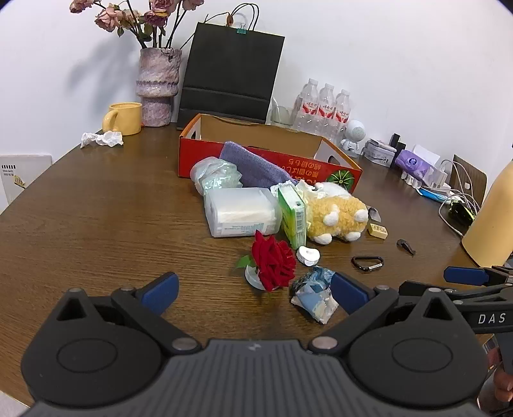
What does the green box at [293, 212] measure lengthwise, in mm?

The real-world length of the green box at [293, 212] comes to approximately 80 mm.

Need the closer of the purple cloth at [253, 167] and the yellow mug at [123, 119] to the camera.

For the purple cloth at [253, 167] versus the yellow mug at [123, 119], closer to the camera is the purple cloth.

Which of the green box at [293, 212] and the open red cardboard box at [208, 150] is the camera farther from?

Ranking the green box at [293, 212] and the open red cardboard box at [208, 150] by depth, the farther comes out as the open red cardboard box.

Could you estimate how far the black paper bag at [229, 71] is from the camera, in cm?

The black paper bag at [229, 71] appears at a camera distance of 57.8 cm.

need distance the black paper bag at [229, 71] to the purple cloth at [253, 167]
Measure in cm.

A straight line from the black paper bag at [229, 71] to the purple cloth at [253, 167] would be 41.2 cm long.

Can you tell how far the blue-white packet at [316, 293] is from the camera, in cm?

From where the picture was taken, the blue-white packet at [316, 293] is about 21.2 cm away.

